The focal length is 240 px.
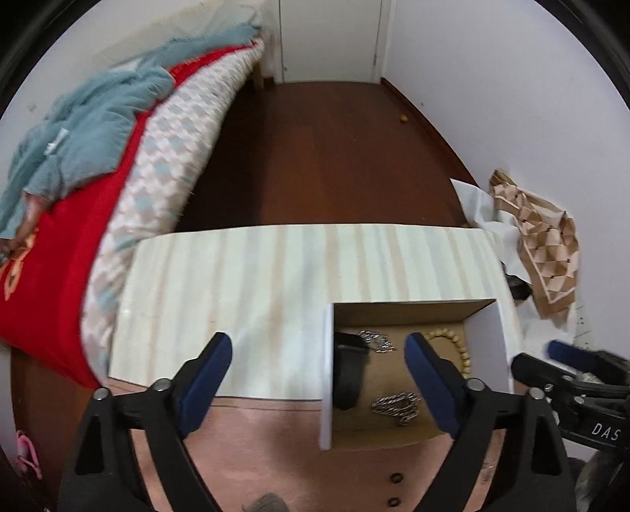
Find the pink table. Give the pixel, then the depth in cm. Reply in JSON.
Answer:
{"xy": [276, 453], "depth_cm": 18.9}

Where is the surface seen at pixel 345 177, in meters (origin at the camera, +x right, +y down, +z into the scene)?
(0.127, -0.394, 1.009)

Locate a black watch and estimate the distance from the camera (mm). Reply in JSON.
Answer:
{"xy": [349, 370], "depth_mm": 184}

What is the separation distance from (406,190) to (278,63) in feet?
5.23

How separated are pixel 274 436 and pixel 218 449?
2.56 inches

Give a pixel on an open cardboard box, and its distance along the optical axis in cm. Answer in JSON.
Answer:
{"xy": [410, 309], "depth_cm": 20.9}

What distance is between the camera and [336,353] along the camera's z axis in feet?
0.64

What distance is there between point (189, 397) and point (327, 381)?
12.0 cm

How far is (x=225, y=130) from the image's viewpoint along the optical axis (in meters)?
1.22

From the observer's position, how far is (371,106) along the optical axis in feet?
4.62

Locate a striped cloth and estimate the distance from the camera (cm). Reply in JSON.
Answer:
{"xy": [276, 268], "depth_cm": 28.6}

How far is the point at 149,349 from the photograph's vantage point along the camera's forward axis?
0.23 metres

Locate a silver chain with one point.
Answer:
(396, 402)

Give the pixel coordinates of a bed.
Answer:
(99, 177)

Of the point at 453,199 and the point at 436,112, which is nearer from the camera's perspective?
the point at 453,199

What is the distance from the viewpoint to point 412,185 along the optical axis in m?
1.01

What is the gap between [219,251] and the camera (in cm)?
29.9

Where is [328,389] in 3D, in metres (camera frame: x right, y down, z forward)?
(0.009, 0.090, 0.162)

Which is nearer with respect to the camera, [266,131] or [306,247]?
[306,247]

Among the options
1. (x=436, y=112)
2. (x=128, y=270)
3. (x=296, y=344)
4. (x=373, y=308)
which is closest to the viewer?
(x=373, y=308)

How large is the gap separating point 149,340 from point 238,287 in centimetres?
13.8

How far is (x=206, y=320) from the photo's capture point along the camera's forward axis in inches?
10.02

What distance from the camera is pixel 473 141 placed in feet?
2.86
